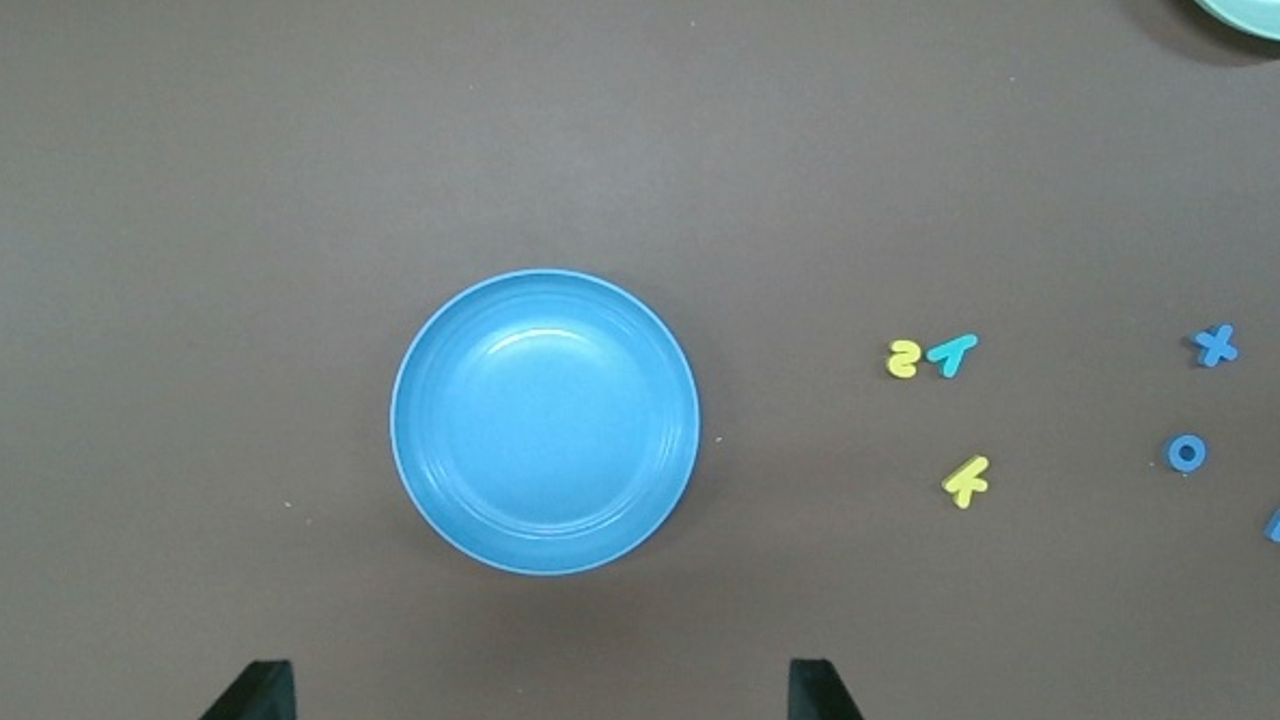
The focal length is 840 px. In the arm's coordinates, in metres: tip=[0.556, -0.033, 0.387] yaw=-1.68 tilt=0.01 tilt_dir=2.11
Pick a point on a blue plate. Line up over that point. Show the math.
Blue plate: pixel (544, 412)
Spot straight below the gripper: (586, 402)
Error right in the picture: about -0.029 m
Error up in the picture: about -0.006 m
Picture right, in the arm's axes = (cos(yaw), sin(yaw)) = (cos(-1.68), sin(-1.68)) = (-0.109, -0.994)
Picture up, in the arm's axes = (-sin(yaw), cos(yaw)) = (0.994, -0.109)
Move = error right * picture right + error up * picture up = -0.029 * (-0.109, -0.994) + (-0.006) * (0.994, -0.109) = (-0.003, 0.029) m
Target = tip + move = (0.556, -0.033) + (-0.003, 0.029) = (0.553, -0.004) m
Length of the move = sqrt((-0.003)^2 + 0.029^2) = 0.029 m
Already lined up (within 0.02 m)? 0.029 >= 0.02, so no
